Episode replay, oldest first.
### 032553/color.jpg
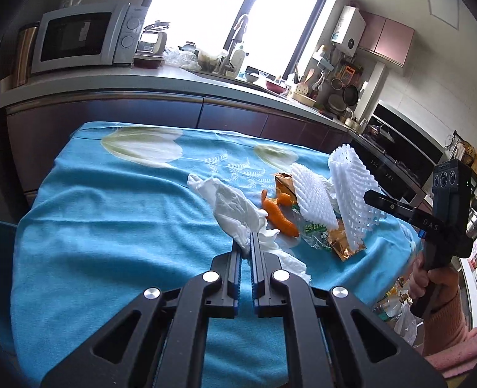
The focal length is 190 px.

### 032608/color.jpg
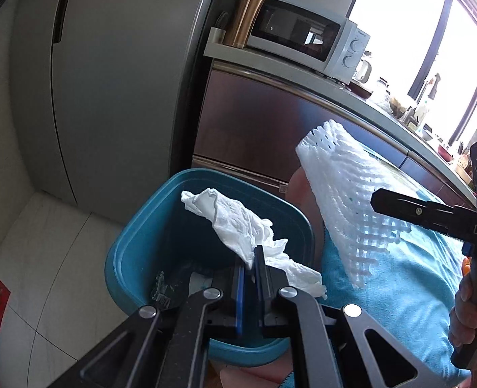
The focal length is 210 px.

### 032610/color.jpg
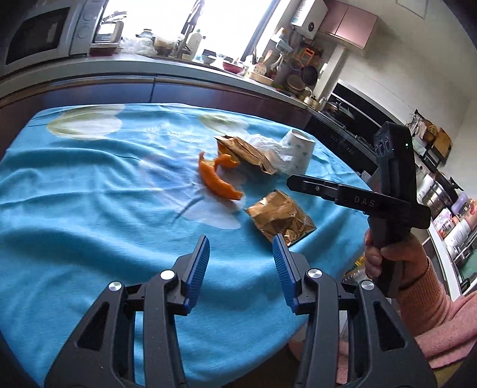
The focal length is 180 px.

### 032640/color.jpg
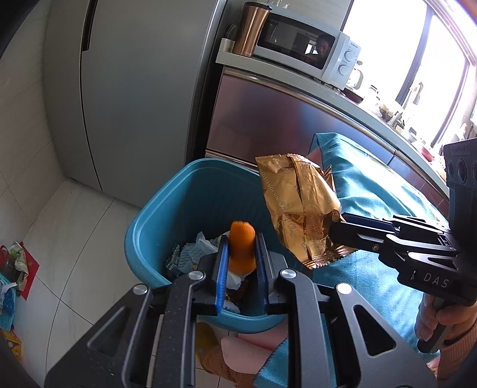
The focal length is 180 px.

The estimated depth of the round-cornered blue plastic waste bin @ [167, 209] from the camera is two hundred thirty-one millimetres.
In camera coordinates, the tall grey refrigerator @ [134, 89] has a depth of four hundred fifty millimetres.
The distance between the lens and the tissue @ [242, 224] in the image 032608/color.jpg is one hundred twenty-nine millimetres.
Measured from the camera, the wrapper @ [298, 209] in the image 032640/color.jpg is one hundred thirty-four millimetres away.
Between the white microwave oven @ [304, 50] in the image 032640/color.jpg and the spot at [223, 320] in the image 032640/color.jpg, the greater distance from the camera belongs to the white microwave oven @ [304, 50] in the image 032640/color.jpg.
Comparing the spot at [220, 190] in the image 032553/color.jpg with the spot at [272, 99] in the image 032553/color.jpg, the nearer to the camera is the spot at [220, 190] in the image 032553/color.jpg.
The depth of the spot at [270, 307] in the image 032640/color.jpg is sixty-seven millimetres.
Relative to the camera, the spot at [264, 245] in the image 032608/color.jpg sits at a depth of one hundred twenty-nine millimetres.
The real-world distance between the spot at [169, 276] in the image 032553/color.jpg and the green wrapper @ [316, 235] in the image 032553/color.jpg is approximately two hundred eight millimetres.
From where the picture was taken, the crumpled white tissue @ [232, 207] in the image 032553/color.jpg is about one hundred twenty-one millimetres away.
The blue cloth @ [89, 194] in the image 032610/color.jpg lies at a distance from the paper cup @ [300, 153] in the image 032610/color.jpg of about three hundred thirty millimetres.
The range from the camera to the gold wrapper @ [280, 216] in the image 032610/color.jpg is two hundred fifteen millimetres.
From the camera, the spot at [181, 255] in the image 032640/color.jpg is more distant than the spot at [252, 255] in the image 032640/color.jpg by one hundred sixty-seven millimetres.
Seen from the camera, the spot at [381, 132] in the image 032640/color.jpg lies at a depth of five hundred seven millimetres.
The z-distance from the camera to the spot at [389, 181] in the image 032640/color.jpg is three hundred twenty millimetres.
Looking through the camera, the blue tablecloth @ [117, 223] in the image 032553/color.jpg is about one hundred seventy-five millimetres away.
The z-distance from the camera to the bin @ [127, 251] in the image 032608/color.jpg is one hundred eighty-two millimetres.
